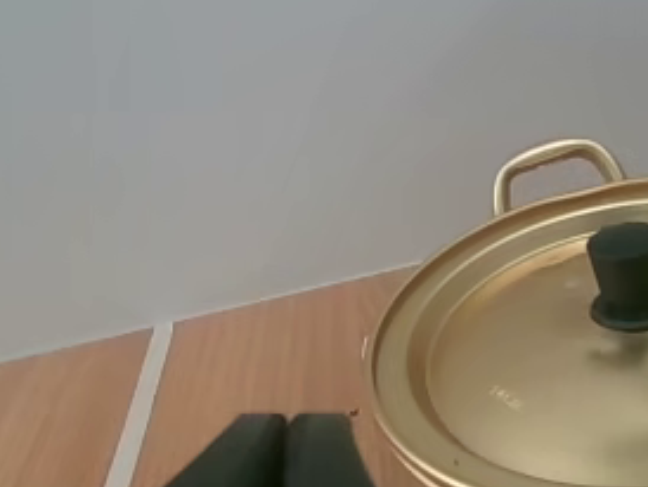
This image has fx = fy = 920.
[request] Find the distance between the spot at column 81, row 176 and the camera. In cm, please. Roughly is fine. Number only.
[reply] 47
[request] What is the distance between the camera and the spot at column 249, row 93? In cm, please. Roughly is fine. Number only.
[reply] 45
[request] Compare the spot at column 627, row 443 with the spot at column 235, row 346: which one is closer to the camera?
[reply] spot at column 627, row 443
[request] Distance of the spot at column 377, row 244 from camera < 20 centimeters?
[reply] nope
